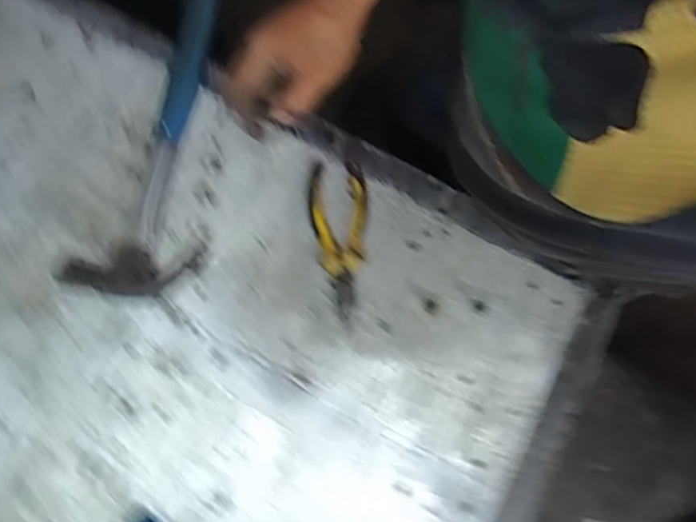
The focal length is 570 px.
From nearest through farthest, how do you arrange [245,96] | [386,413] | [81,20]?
[245,96], [386,413], [81,20]

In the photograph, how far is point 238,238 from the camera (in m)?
0.562

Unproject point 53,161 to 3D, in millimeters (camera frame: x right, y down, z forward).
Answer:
(-294, -100, 562)

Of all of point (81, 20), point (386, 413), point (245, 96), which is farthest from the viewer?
point (81, 20)

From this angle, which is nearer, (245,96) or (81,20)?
(245,96)

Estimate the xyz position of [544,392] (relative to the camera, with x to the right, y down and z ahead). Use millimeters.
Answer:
(181, 120, 540)

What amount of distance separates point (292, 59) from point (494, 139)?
194mm

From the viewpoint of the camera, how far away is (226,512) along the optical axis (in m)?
0.512

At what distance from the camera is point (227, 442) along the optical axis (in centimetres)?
52.2

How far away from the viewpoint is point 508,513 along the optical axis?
0.522 meters

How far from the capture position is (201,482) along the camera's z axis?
1.686 ft

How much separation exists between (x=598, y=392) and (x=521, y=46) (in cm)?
41.8

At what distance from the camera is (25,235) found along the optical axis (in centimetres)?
54.6

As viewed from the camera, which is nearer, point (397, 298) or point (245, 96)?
point (245, 96)

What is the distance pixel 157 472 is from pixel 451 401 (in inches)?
10.65

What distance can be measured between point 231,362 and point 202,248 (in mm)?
114

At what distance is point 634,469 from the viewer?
557 mm

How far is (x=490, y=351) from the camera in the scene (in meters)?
0.546

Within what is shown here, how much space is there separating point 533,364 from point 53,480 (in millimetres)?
446

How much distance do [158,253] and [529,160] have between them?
35.9 centimetres

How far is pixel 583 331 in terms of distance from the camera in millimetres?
551

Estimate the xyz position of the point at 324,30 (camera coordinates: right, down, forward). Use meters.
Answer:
(-0.019, -0.191, 0.467)
